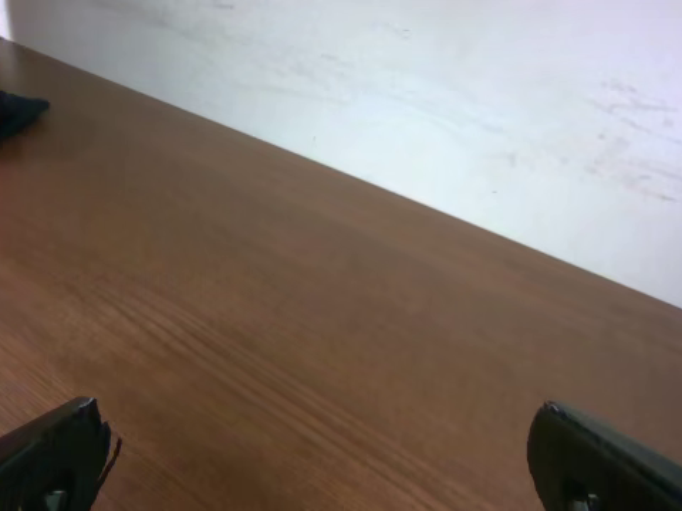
Identify whichever of the spot at pixel (317, 328) and the spot at pixel (532, 156) lies farther from the camera.
The spot at pixel (532, 156).
the spot at pixel (591, 92) vs the spot at pixel (14, 50), which is further away
The spot at pixel (14, 50).
what depth is the spot at pixel (556, 159) at
Give it in centimetres.
55.2 cm.
Where along the depth axis is the spot at pixel (432, 422), counting from the camera, in centimetres?
32.5 cm.
Guess how far the spot at pixel (517, 115) is from the lens. Give it in centimetres.
55.0 cm.
